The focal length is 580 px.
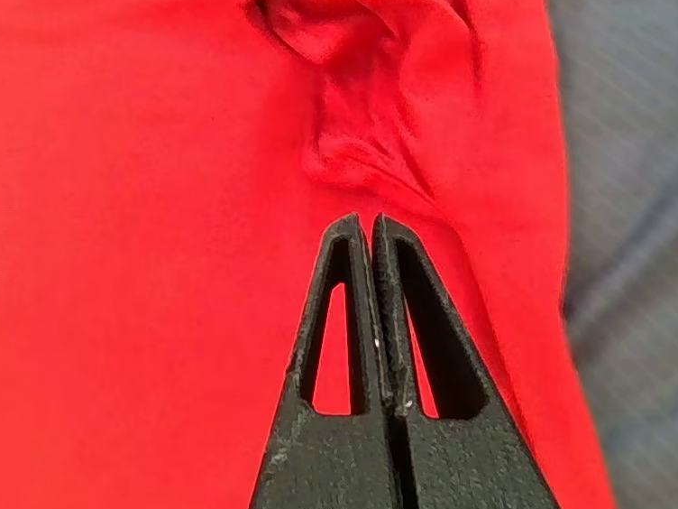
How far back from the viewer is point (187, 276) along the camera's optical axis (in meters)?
0.300

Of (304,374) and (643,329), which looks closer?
(304,374)

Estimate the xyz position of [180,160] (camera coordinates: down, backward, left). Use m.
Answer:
(-0.051, -0.307, 0.085)

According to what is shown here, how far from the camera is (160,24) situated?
12.48 inches

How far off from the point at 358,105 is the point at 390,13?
1.70 inches

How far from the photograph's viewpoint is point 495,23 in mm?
242

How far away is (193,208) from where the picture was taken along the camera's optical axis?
11.90 inches

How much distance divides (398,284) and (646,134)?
0.180 metres

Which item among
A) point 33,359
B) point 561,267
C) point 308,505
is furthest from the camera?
point 33,359

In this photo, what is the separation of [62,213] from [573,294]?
0.888ft

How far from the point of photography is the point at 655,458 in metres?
0.223

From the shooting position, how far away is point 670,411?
8.81 inches

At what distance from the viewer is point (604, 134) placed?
23.9cm

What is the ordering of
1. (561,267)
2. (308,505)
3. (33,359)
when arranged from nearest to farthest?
(308,505) → (561,267) → (33,359)

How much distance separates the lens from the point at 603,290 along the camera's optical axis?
0.764 ft

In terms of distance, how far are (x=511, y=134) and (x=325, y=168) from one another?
8.1cm

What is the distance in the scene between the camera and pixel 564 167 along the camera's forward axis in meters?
0.234

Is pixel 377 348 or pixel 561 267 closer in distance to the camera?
pixel 377 348

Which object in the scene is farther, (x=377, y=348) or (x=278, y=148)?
(x=278, y=148)

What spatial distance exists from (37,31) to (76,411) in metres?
0.227

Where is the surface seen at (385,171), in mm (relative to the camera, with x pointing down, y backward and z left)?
(-37, -257, -20)

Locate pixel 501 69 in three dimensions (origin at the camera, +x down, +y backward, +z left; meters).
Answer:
(-0.077, -0.241, -0.068)

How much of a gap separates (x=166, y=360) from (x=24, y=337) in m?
0.094
